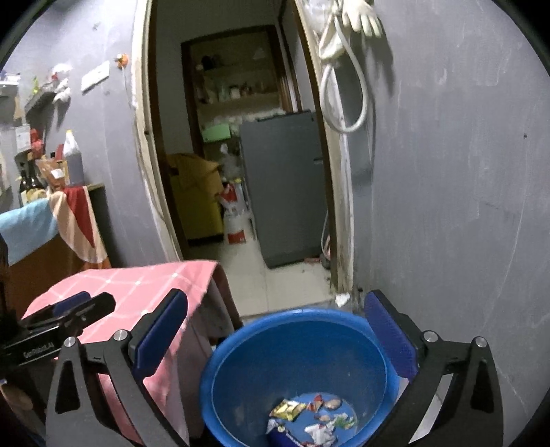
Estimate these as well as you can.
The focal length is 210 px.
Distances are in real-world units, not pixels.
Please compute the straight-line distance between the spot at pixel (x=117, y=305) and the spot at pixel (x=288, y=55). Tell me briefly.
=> I'd say 206.8 cm.
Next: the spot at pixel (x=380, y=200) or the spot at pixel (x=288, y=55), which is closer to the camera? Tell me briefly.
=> The spot at pixel (x=380, y=200), I think.
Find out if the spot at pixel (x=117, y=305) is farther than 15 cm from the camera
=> Yes.
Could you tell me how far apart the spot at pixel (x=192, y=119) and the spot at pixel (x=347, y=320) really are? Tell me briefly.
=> It's about 197.7 cm.
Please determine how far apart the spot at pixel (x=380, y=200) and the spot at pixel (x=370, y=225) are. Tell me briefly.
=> That's roughly 13.2 cm.
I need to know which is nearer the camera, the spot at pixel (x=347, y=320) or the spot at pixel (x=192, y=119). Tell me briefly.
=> The spot at pixel (x=347, y=320).
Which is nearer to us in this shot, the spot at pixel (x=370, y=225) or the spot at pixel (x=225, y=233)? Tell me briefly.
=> the spot at pixel (x=370, y=225)
